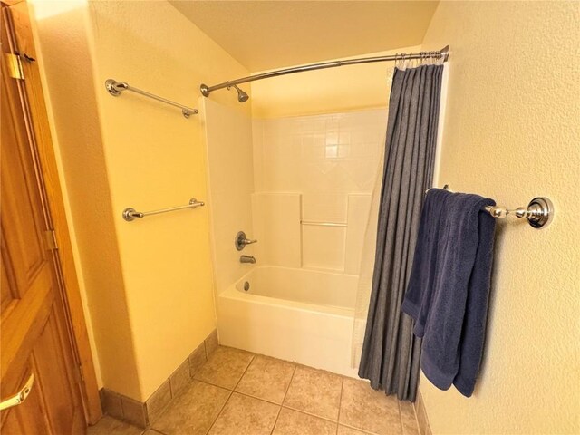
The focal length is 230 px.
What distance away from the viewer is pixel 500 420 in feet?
2.04

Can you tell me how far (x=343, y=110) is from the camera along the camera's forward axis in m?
2.10

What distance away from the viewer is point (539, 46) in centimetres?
53

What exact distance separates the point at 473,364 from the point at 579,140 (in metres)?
0.63

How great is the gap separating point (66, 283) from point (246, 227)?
1319 millimetres

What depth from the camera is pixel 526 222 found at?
0.55m

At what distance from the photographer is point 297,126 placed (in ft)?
7.29

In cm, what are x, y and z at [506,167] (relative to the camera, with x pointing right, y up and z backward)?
(60, 14, -65)

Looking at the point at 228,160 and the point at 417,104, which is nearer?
the point at 417,104

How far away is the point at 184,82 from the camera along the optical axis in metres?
1.45

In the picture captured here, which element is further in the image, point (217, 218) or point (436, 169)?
point (217, 218)

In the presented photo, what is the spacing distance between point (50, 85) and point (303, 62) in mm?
1729

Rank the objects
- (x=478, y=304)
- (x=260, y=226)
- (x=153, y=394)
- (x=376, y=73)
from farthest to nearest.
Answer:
(x=260, y=226) > (x=376, y=73) > (x=153, y=394) > (x=478, y=304)

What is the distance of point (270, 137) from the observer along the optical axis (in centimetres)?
233

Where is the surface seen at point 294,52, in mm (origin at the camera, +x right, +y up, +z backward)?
(40, 1323, -1854)

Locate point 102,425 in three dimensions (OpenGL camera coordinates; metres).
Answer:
(-1.03, -1.15, -1.28)

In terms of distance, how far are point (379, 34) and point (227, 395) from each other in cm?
264

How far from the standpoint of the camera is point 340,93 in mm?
2109

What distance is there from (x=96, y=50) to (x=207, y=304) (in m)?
1.58

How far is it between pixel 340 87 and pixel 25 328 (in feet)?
7.93

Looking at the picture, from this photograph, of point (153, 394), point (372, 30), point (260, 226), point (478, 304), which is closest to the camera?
point (478, 304)

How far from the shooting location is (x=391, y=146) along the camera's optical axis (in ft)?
4.14
